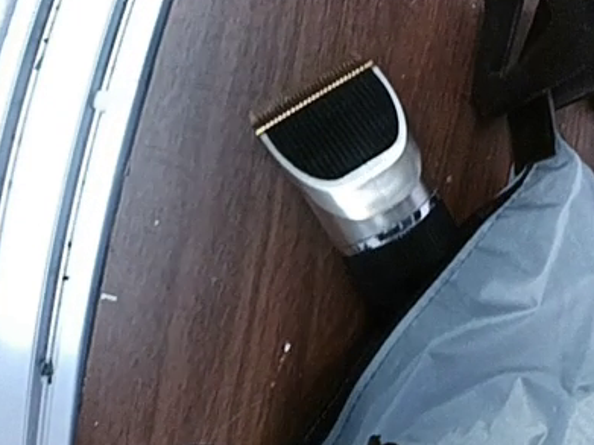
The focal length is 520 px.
Of the two, the spot at pixel (43, 391) and the spot at pixel (579, 275), the one nearest the camera is the spot at pixel (579, 275).
The depth of the spot at pixel (397, 91) is 0.188 m.
Between the spot at pixel (582, 359) and the spot at pixel (157, 391), the one that comes first in depth is the spot at pixel (582, 359).
From where the picture was taken, the spot at pixel (116, 151) is about 0.176 m away.
The depth at the spot at pixel (565, 104) is 0.159 m.
Between the spot at pixel (582, 359) and the spot at pixel (157, 391), the distance is 0.151 m.
